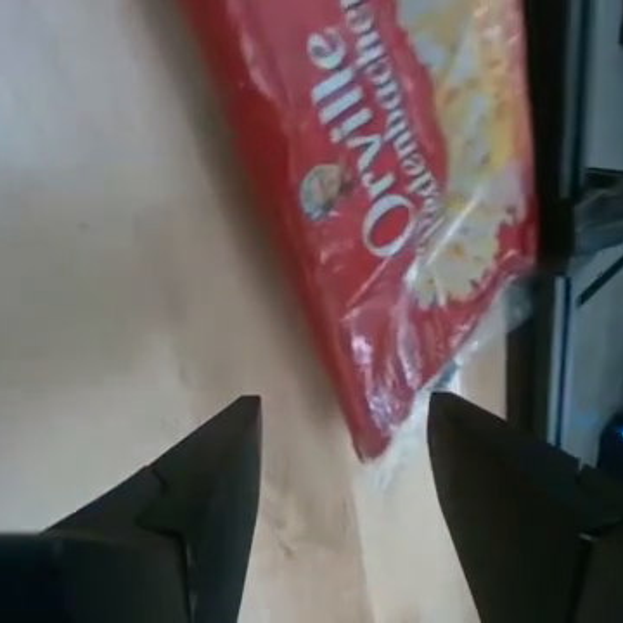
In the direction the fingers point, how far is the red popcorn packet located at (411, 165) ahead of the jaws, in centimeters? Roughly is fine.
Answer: 4 centimeters
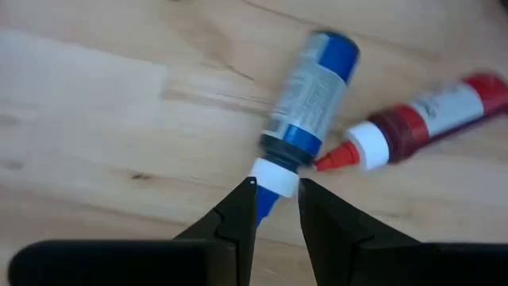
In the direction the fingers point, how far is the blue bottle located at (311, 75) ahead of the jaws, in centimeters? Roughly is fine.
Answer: 5 centimeters
